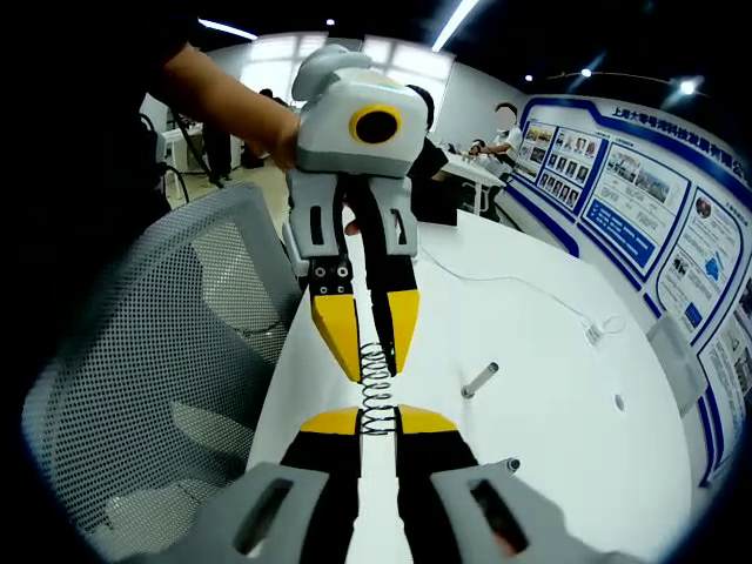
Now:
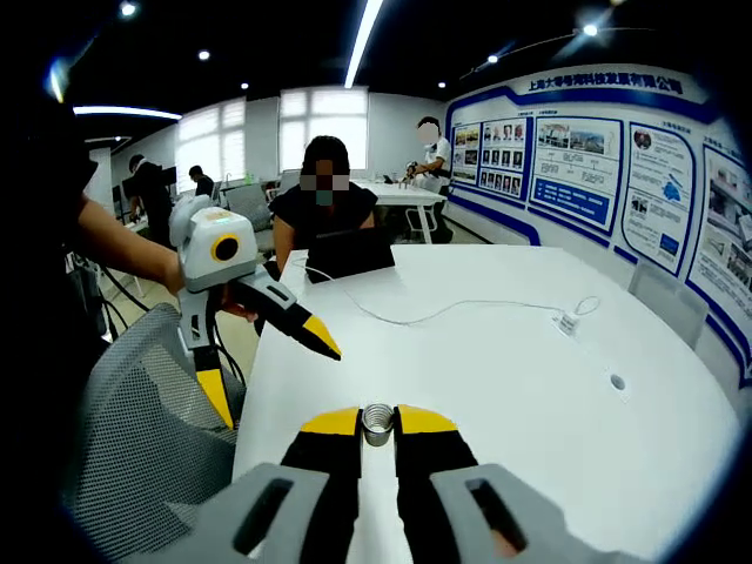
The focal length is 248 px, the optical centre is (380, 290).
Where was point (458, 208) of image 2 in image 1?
[511, 199]
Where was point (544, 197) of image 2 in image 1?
[596, 220]
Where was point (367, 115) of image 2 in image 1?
[447, 82]
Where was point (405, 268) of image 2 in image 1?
[467, 232]
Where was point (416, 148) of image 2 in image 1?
[488, 129]
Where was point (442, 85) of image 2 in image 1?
[529, 78]
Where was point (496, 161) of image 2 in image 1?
[561, 168]
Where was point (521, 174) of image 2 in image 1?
[580, 189]
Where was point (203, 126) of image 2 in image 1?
[278, 50]
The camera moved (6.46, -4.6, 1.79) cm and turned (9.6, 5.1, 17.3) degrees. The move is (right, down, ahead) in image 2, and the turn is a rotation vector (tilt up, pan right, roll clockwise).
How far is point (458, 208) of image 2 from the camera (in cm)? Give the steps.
In image 1: (511, 199)
Lens distortion: too large to triangulate
Depth by eye ≈ 411.7 cm
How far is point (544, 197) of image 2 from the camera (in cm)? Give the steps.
In image 1: (596, 220)
Lens distortion: too large to triangulate
Depth by eye ≈ 212.7 cm
